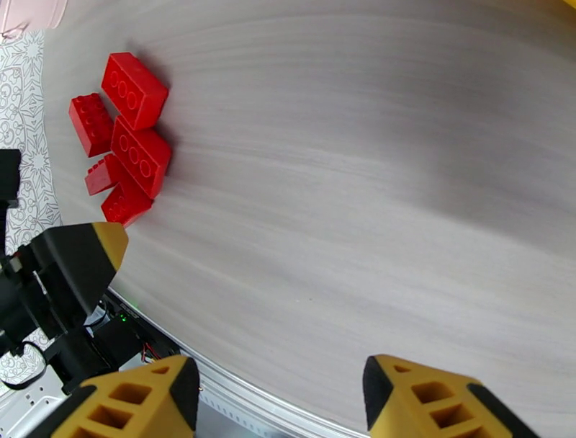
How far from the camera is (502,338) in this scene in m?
0.127

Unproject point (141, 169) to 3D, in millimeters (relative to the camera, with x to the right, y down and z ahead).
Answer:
(-102, -37, 195)

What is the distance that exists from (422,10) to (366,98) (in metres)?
0.052

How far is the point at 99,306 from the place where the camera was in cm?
40.0

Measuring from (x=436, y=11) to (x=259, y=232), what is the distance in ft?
0.518

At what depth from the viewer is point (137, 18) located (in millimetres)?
173

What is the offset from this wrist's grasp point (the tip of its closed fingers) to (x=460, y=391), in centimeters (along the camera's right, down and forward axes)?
(4.3, -0.5, -3.1)

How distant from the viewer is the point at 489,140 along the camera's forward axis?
10.3 cm

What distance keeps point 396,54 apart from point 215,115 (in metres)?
0.109

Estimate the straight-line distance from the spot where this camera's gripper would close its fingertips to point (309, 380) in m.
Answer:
0.154

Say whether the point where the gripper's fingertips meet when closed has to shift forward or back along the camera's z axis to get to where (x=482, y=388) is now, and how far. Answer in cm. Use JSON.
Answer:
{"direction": "back", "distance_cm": 3.2}

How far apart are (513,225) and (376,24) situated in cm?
10.9

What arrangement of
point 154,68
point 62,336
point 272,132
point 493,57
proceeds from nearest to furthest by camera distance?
point 493,57, point 272,132, point 154,68, point 62,336

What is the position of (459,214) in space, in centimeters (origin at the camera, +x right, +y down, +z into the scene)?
(7.9, -0.4, 12.2)

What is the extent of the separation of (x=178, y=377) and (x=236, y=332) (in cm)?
17.9

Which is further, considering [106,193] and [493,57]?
[106,193]

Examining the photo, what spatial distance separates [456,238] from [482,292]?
3.5 cm

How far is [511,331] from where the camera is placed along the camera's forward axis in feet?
0.403

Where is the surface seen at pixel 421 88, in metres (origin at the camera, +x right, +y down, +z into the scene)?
(0.058, -0.057, 0.110)

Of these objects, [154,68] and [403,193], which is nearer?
[403,193]

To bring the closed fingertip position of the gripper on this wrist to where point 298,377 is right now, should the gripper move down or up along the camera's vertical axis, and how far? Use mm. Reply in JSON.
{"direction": "down", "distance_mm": 78}

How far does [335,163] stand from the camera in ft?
0.477

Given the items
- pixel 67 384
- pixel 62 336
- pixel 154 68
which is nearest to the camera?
pixel 154 68

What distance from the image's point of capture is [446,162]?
11.7cm

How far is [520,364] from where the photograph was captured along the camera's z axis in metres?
0.123

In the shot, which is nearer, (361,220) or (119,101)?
(361,220)

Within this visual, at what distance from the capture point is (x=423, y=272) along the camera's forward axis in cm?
14.2
